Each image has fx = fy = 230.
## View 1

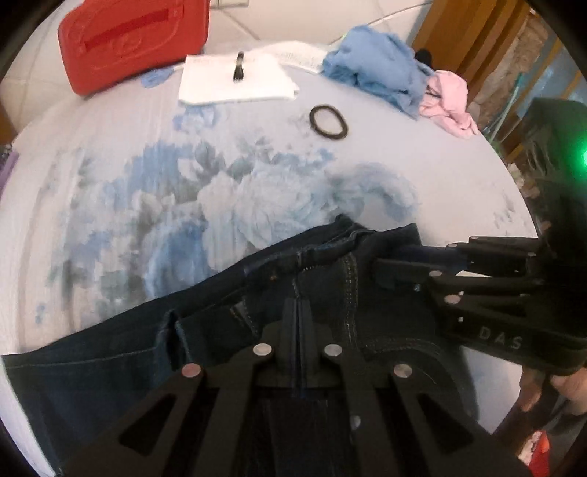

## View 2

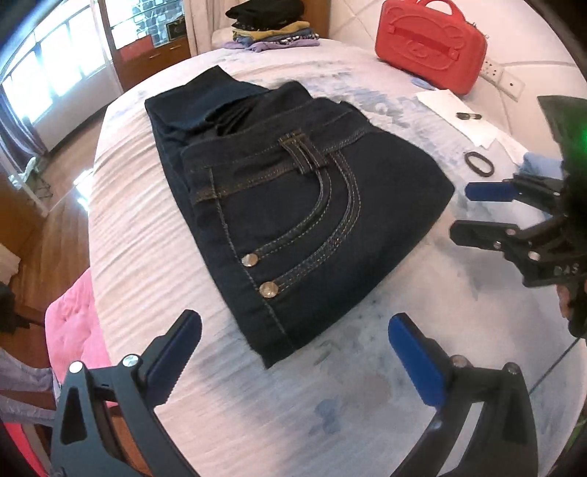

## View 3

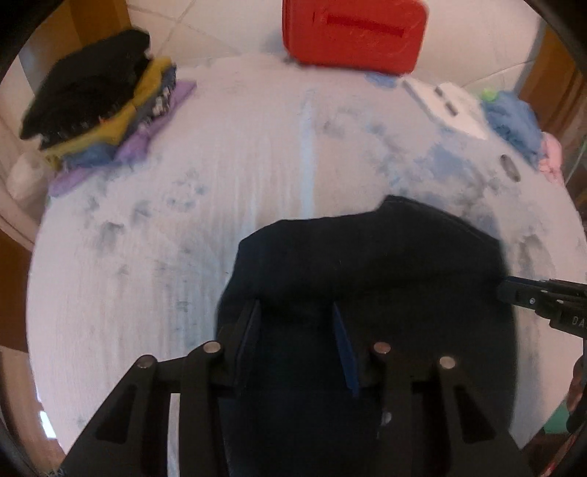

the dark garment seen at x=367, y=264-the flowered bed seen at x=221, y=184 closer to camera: dark garment
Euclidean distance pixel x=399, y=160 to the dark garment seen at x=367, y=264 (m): 0.203
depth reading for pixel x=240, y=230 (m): 0.211
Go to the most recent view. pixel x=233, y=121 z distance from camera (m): 0.284
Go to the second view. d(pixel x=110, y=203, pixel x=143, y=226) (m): 0.082
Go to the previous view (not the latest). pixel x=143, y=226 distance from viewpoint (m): 0.182
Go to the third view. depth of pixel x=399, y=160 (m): 0.257
